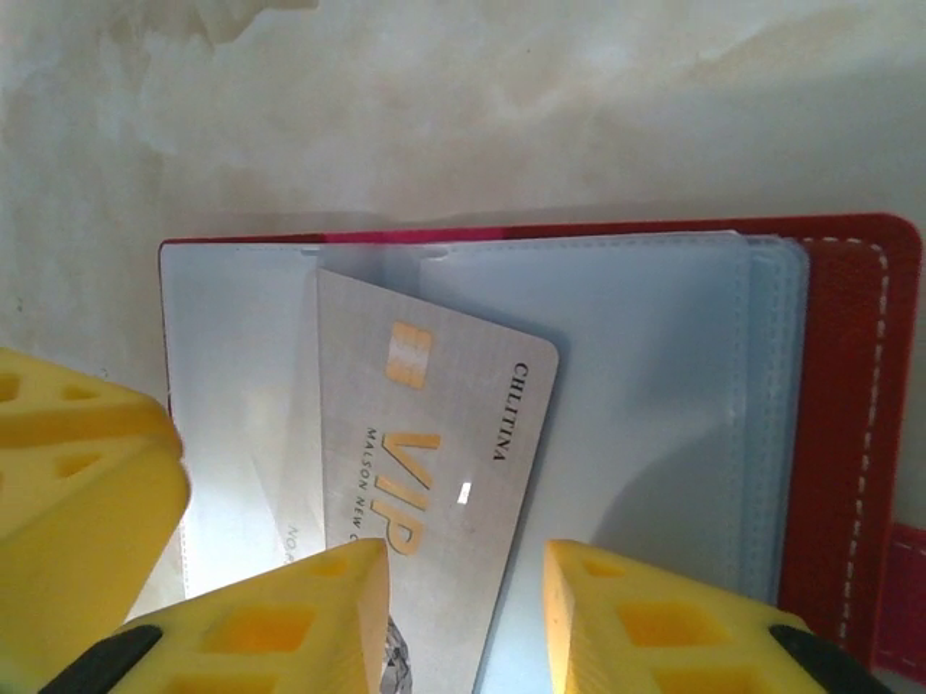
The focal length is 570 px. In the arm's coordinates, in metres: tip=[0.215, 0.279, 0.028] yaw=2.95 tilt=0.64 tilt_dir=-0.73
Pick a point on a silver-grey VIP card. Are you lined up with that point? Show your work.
Silver-grey VIP card: pixel (434, 434)
Spot straight below the gripper: (492, 547)
Error right in the image: about -0.012 m
Error up in the image: about 0.019 m
Image right, in the arm's axes = (cos(yaw), sin(yaw)) = (cos(2.95), sin(2.95)) = (-0.982, 0.190)
Image up, in the arm's axes = (-sin(yaw), cos(yaw)) = (-0.190, -0.982)
Move = error right * image right + error up * image up = -0.012 * (-0.982, 0.190) + 0.019 * (-0.190, -0.982) = (0.008, -0.021) m
Goal = tip + move = (0.215, 0.279) + (0.008, -0.021) = (0.223, 0.258) m
Length of the move = sqrt(0.008^2 + (-0.021)^2) = 0.022 m
Lined up (within 0.02 m)? 0.022 >= 0.02, so no
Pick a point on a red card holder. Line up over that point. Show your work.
Red card holder: pixel (847, 405)
Spot straight below the gripper: (492, 547)
Error right in the image: about 0.050 m
Error up in the image: about 0.030 m
Image right, in the arm's axes = (cos(yaw), sin(yaw)) = (cos(2.95), sin(2.95)) = (-0.982, 0.190)
Image up, in the arm's axes = (-sin(yaw), cos(yaw)) = (-0.190, -0.982)
Move = error right * image right + error up * image up = 0.050 * (-0.982, 0.190) + 0.030 * (-0.190, -0.982) = (-0.055, -0.020) m
Goal = tip + move = (0.215, 0.279) + (-0.055, -0.020) = (0.160, 0.259) m
Length of the move = sqrt((-0.055)^2 + (-0.020)^2) = 0.059 m
Lined up before the move (within 0.02 m)? 0.059 >= 0.02, so no
